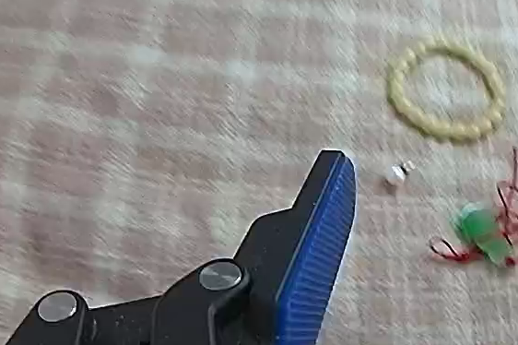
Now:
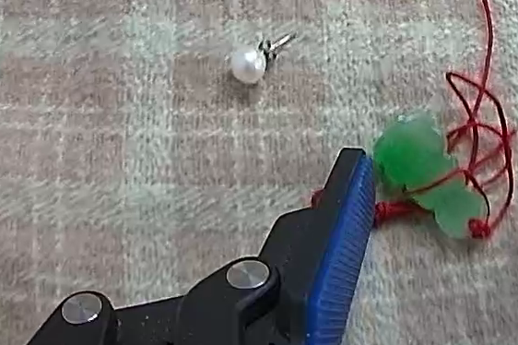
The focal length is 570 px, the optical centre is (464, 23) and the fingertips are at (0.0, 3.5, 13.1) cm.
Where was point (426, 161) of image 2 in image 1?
[483, 225]
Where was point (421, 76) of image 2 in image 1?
[480, 186]
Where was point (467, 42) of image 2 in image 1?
[504, 171]
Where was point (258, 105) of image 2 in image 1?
[397, 195]
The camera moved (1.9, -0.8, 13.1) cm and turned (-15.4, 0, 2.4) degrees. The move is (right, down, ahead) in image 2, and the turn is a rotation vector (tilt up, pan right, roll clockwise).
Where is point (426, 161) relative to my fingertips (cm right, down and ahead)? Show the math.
Match in image 1: (483, 225)
Lens distortion: too large to triangulate
Depth ≈ 12.4 cm
Right of the camera = (x − centre x) × depth / focal length = (426 − 464) × 12.4 / 570 = -0.8 cm
Down from the camera = (y − centre y) × depth / focal length = (161 − 23) × 12.4 / 570 = 3.0 cm
From the fingertips = (right, down, depth) − fingertips = (-0.8, 3.0, 12.4) − (0.0, 3.5, 13.1) = (-0.8, -0.5, -0.7) cm
Between the fingers? yes
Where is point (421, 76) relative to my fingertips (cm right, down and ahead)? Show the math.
Match in image 1: (480, 186)
Lens distortion: small
Corrected for the turn = (480, 186) rotated by (15.4, 0, -2.4) degrees = (483, 28)
Shift in x = 483 − 421 = 62 px
Pixels from centre = 483 − 464 = 19 px
Depth = (focal length × move right − pixels from centre × move ahead) / shift = (570 × 1.9 − 19 × 13.1) / 62 = (1083 − 248.9) / 62 = 834.1 / 62 = 13.5 cm
Right of the camera = (x − centre x) × depth / focal length = (421 − 464) × 13.5 / 570 = -1.0 cm
Down from the camera = (y − centre y) × depth / focal length = (76 − 23) × 13.5 / 570 = 1.3 cm
From the fingertips = (right, down, depth) − fingertips = (-1.0, 1.3, 13.5) − (0.0, 3.5, 13.1) = (-1.0, -2.2, 0.4) cm
Between the fingers? no
